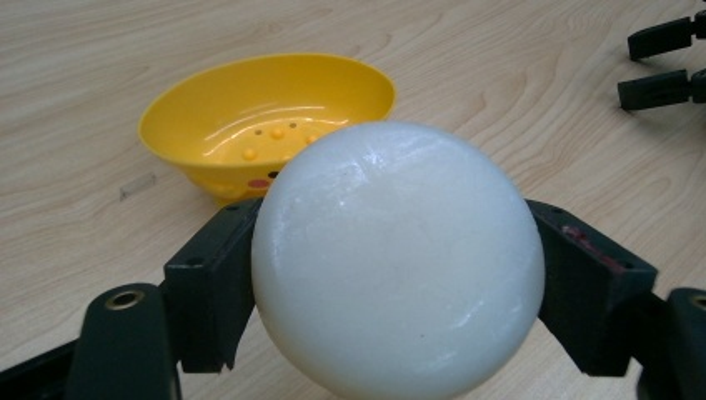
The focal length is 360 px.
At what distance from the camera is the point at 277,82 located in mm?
206

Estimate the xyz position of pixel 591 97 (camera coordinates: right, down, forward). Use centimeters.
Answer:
(19.3, -8.3, 29.0)

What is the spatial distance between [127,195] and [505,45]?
1.042 feet

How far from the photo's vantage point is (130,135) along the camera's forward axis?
233 mm

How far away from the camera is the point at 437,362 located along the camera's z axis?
0.218 ft

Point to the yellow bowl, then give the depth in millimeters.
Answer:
(267, 125), 210 millimeters

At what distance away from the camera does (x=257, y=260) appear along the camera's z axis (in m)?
0.076

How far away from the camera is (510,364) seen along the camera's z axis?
6.99 inches

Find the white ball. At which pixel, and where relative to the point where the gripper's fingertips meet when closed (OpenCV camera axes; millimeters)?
(397, 257), offset (-1, 4, -42)

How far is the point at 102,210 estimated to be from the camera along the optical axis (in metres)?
0.203

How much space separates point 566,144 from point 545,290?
0.713 feet

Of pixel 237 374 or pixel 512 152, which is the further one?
pixel 512 152

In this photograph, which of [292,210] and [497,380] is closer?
[292,210]

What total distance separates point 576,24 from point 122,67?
15.89 inches

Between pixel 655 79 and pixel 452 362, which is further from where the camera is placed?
pixel 655 79

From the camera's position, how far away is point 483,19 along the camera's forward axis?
1.112 feet

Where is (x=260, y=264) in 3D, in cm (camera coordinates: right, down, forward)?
(-1.9, 1.3, 7.6)

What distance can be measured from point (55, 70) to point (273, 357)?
259 mm

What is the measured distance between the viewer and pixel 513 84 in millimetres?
292
